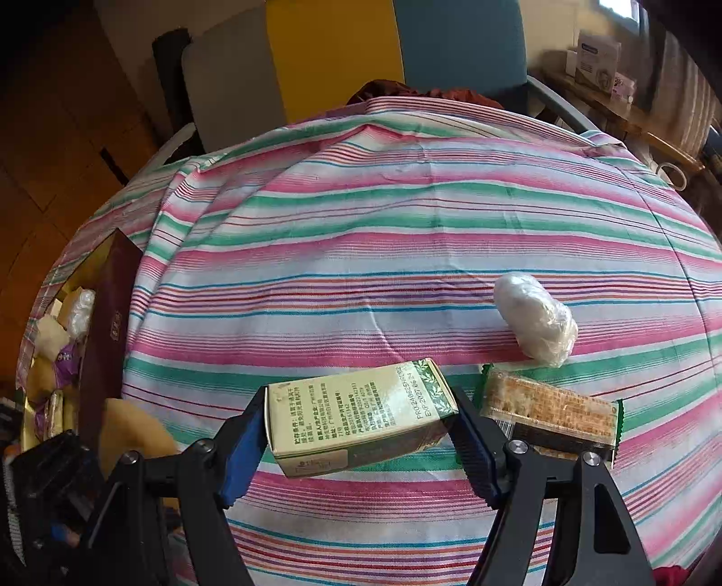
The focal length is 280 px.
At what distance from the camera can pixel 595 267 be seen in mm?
172

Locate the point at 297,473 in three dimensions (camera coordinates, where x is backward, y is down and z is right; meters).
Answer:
(-0.090, 0.059, -0.023)

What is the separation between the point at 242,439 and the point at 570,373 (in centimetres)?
18.6

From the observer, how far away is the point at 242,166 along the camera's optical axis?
31.0 centimetres

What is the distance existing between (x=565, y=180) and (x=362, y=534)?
376mm

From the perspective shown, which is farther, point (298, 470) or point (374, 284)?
point (374, 284)

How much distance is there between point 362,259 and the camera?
0.679 ft

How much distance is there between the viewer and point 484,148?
26.2 centimetres

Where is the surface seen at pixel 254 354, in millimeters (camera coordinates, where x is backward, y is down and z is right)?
(-181, 27, -72)

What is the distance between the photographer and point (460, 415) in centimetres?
8.9

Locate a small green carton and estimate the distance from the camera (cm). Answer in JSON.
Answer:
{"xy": [361, 424], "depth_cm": 8.8}

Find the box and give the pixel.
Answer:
(108, 325)

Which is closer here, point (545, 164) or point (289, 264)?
point (289, 264)

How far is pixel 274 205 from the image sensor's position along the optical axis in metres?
0.253

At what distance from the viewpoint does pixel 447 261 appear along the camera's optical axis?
0.196 meters

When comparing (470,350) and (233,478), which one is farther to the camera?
(470,350)

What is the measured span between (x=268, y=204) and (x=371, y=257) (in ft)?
0.421

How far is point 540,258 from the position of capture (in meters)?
0.185
